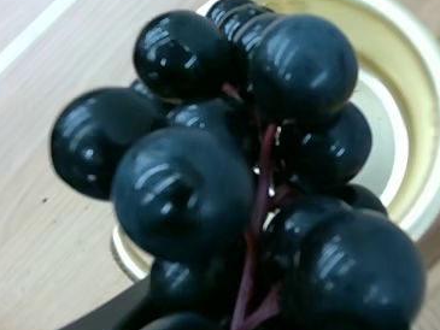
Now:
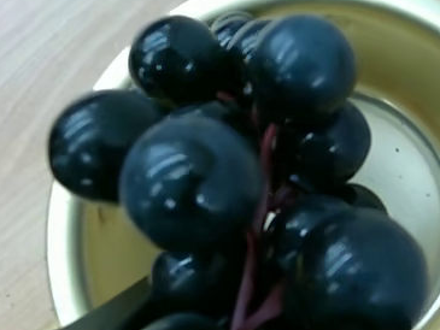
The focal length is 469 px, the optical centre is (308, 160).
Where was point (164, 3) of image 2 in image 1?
hidden
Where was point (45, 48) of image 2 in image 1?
[112, 59]
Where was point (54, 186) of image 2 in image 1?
hidden
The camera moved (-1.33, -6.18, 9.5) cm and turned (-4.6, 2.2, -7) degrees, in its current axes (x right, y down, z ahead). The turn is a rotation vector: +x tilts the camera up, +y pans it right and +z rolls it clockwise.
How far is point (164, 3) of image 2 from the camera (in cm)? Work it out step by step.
Same point in image 1: hidden, so can't triangulate
Depth by eye ≈ 22.6 cm
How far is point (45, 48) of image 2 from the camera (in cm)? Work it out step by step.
Same point in image 1: (112, 59)
Lens distortion: small
Without the rotation = (112, 59) rotated by (4.6, -2.2, 7) degrees = (102, -9)
Disparity in x = 102 − 45 = 57 px
Pixels from centre = 102 − 308 = -206 px
Depth = (focal length × move right − pixels from centre × move ahead) ÷ disparity = (469 × (-1.33) − (-206) × 9.5) ÷ 57 = (-623.77 − (-1957)) ÷ 57 = 1333.23 ÷ 57 = 23.4 cm
